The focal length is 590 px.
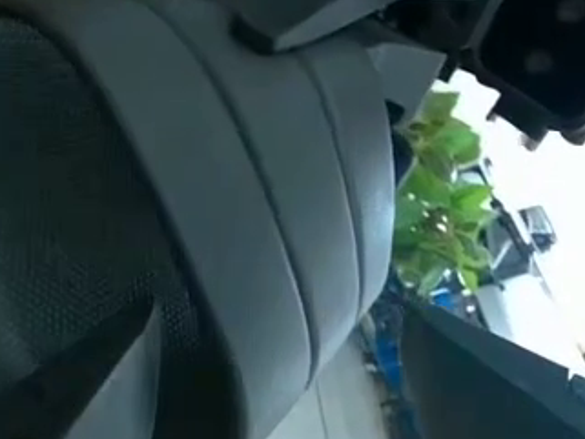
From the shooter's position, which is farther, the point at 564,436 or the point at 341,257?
the point at 341,257

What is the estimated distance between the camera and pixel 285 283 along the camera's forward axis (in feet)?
0.36

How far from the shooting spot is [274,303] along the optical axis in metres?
0.11

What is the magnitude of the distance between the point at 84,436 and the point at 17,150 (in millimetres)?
58

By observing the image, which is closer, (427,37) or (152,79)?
(152,79)

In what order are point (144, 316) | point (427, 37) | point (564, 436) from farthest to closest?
1. point (427, 37)
2. point (144, 316)
3. point (564, 436)

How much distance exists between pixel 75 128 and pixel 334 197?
0.05m

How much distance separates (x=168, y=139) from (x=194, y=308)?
2.9 cm

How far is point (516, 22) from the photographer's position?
0.20m

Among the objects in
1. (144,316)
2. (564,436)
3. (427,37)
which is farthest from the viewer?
(427,37)

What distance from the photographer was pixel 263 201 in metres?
0.11

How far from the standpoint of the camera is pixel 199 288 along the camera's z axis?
3.83 inches

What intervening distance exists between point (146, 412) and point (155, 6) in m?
0.08

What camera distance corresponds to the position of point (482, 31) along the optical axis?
19.4 centimetres

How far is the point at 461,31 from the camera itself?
18.3 centimetres

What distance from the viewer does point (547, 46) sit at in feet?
0.64

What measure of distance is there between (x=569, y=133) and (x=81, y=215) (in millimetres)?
163

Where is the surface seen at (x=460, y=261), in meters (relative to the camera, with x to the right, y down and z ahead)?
(0.133, 0.034, 0.491)

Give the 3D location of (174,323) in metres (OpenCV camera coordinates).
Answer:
(-0.021, 0.018, 0.103)

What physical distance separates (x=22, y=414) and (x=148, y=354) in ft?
0.10

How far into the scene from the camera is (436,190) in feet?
1.48

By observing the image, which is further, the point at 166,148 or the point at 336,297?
the point at 336,297

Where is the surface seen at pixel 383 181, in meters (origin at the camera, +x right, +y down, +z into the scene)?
(0.021, -0.009, 0.141)
